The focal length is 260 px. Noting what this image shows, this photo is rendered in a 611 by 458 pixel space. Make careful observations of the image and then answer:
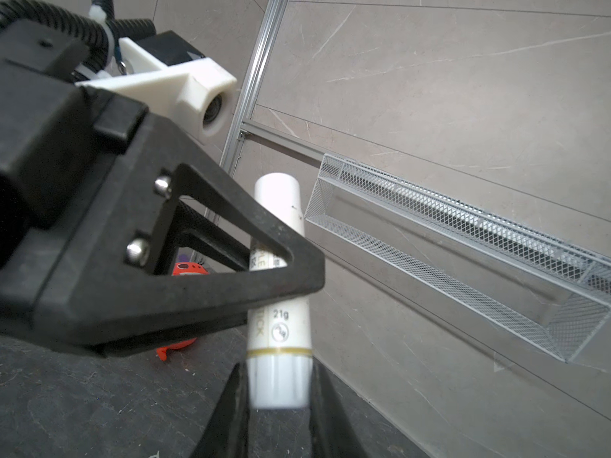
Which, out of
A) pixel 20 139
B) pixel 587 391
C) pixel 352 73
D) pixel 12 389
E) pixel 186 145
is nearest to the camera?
pixel 20 139

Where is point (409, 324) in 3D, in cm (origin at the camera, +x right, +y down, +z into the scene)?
(21.3, 18.9, 56.2)

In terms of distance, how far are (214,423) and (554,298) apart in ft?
1.951

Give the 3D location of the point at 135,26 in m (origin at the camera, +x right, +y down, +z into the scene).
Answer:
(-0.088, -0.098, 0.125)

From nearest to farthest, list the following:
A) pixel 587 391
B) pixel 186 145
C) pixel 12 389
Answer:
pixel 186 145 → pixel 12 389 → pixel 587 391

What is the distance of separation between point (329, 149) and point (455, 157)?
0.864 feet

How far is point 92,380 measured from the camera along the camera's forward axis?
0.346 meters

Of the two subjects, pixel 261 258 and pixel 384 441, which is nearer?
pixel 261 258

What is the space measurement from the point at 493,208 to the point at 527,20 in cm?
30.1

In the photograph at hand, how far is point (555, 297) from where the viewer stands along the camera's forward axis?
46.7 centimetres

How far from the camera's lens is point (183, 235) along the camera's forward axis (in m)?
0.116

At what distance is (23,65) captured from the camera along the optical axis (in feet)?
0.180

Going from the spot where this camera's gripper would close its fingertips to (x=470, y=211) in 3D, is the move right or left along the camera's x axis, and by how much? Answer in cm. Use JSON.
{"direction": "right", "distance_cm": 30.0}

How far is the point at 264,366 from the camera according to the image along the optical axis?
8.5 cm

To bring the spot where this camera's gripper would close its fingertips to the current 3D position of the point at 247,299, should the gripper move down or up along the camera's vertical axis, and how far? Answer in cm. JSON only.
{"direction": "up", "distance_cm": 3.0}

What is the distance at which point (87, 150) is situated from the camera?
0.065m

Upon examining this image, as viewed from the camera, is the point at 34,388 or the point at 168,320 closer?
the point at 168,320

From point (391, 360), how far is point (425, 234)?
10.38 inches

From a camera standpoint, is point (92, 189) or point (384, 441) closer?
point (92, 189)

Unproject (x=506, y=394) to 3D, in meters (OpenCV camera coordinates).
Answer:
(0.354, 0.275, 0.493)

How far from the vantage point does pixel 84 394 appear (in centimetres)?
32.7

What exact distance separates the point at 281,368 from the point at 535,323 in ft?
1.790

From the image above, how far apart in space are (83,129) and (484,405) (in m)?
0.673

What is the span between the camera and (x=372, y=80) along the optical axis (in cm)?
59.5

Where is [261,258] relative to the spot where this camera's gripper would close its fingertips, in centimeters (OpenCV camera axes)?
(-0.9, -3.9, 1.0)

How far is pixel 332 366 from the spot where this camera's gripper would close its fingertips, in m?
0.600

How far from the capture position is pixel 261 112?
0.736 metres
